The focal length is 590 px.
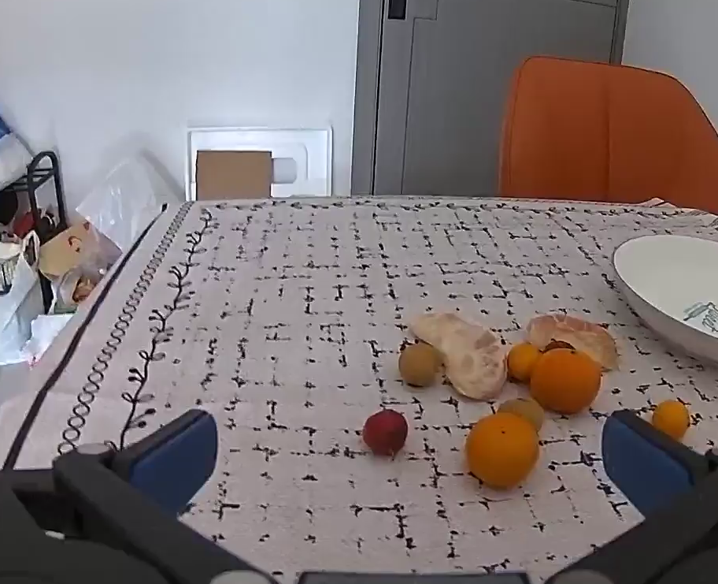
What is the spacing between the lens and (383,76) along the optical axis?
1737 millimetres

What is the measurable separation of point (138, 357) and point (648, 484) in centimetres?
33.9

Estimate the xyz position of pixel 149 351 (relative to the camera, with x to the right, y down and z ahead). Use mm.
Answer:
(-143, 41, 381)

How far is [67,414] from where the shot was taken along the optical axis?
1.047 ft

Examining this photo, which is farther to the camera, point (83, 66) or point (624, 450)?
point (83, 66)

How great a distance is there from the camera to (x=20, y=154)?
1.657 m

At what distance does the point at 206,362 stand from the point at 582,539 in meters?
0.252

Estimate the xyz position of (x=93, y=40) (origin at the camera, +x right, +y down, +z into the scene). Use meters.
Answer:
(-0.865, -0.786, 1.612)

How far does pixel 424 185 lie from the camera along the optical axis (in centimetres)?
191.4

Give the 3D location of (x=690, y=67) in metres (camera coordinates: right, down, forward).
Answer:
(0.919, -0.631, 1.367)

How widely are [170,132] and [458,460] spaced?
1.728 metres

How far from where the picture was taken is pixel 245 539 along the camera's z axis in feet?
0.830

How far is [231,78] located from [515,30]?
2.984ft

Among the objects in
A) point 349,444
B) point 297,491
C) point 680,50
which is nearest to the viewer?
point 297,491

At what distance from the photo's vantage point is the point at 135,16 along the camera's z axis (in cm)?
159.5

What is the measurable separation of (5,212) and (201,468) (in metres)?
1.942

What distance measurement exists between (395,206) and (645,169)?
57.7 cm

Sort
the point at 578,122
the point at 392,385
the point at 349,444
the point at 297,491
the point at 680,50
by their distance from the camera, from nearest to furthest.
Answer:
1. the point at 297,491
2. the point at 349,444
3. the point at 392,385
4. the point at 578,122
5. the point at 680,50

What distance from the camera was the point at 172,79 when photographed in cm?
170.4

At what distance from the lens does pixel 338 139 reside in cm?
183.4

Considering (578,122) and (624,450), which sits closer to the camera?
(624,450)

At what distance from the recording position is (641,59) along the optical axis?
1.617 metres

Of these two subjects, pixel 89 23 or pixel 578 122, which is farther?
pixel 89 23
